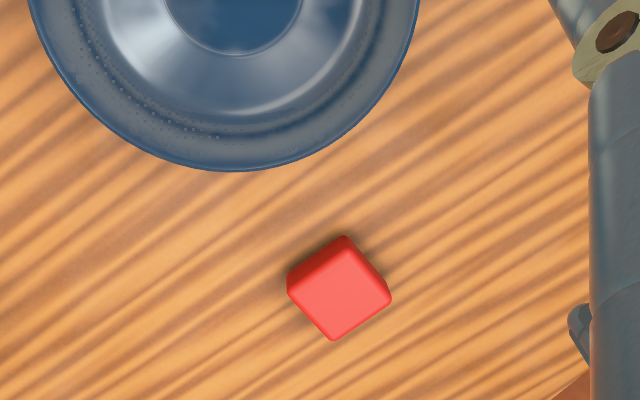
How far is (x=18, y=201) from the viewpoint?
0.362 m

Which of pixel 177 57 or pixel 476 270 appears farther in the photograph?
pixel 476 270

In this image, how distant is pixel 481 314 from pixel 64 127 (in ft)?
0.958

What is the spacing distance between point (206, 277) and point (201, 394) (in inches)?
3.64

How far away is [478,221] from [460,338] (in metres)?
0.089

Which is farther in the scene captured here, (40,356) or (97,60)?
(40,356)

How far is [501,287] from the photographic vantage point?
0.412m

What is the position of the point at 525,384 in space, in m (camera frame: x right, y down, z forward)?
(0.150, 0.135, 0.445)

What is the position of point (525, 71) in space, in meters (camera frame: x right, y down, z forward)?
(0.121, -0.075, 0.358)

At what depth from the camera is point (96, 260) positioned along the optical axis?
1.247 feet

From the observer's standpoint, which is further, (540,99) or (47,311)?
(47,311)

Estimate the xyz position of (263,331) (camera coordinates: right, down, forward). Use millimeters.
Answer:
(-38, 88, 409)

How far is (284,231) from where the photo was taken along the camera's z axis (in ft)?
1.258

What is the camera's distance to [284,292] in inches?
15.73

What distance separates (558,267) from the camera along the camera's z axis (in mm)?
410

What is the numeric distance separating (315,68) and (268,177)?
86 millimetres

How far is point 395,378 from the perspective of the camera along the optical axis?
0.433 meters

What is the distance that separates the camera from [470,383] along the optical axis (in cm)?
44.0

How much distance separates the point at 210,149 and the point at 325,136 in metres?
0.056

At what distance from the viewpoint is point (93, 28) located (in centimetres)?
28.4

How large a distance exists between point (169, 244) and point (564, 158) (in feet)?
0.827

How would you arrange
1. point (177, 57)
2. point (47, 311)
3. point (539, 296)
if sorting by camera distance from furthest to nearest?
point (539, 296)
point (47, 311)
point (177, 57)

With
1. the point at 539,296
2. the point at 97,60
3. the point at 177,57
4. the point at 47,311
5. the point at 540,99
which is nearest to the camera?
the point at 97,60
